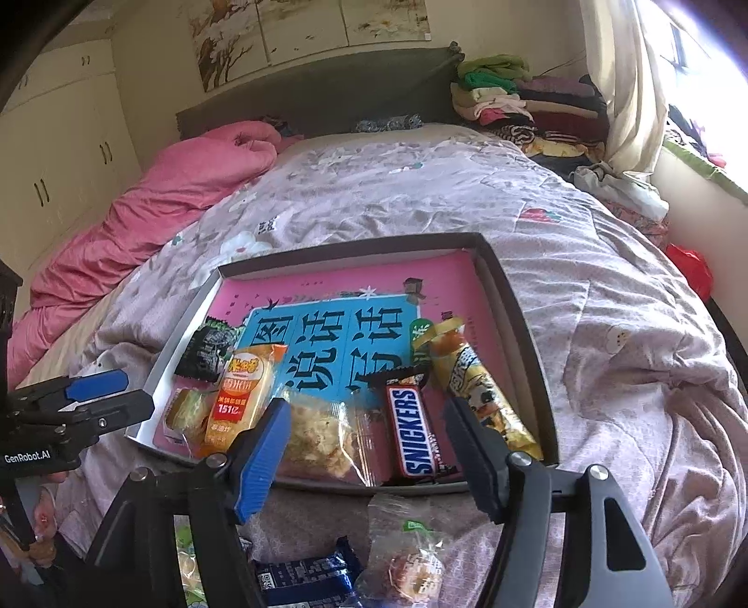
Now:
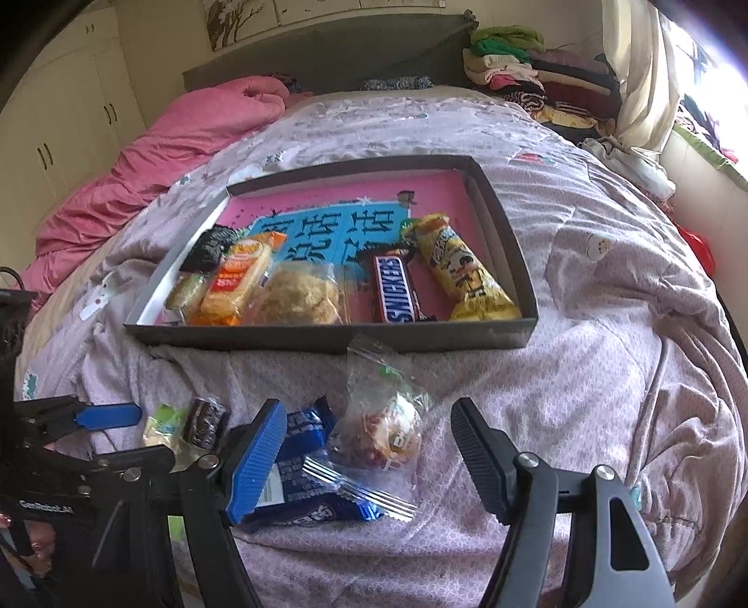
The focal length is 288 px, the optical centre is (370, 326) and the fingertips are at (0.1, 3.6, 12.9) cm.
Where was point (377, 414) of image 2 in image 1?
[402, 564]
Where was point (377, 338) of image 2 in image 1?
[397, 494]
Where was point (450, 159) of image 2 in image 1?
[459, 238]
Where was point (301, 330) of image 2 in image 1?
[319, 488]
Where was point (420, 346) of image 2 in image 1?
[440, 492]
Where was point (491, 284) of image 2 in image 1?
[514, 426]
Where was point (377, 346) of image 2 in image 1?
[398, 500]
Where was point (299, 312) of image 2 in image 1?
[313, 460]
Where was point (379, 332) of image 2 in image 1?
[400, 492]
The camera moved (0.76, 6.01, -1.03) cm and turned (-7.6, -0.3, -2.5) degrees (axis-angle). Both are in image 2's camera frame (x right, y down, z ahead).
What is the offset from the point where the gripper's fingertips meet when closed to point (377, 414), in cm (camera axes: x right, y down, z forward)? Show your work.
Same point in image 1: (402, 564)
Lens distortion: too large to triangulate
Depth ~ 12.1 cm
Right of the camera = (x - centre x) * depth / focal length = (377 - 370) * 12.1 / 288 = 0.3 cm
Down from the camera = (y - centre y) * depth / focal length = (414 - 326) * 12.1 / 288 = 3.7 cm
Offset = (right, down, depth) - fingertips = (0.3, 3.7, 12.1) - (0.1, 3.6, 12.9) = (0.2, 0.1, -0.8) cm
Between the fingers? yes
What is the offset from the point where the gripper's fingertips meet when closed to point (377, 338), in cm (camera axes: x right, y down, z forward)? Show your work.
Same point in image 1: (397, 494)
Lens distortion: too large to triangulate
Depth ~ 14.5 cm
Right of the camera = (x - centre x) * depth / focal length = (377 - 370) * 14.5 / 288 = 0.4 cm
Down from the camera = (y - centre y) * depth / focal length = (338 - 326) * 14.5 / 288 = 0.6 cm
Offset = (right, down, depth) - fingertips = (0.4, 0.6, 14.5) - (0.1, 3.6, 12.9) = (0.3, -3.0, 1.6) cm
Between the fingers? no
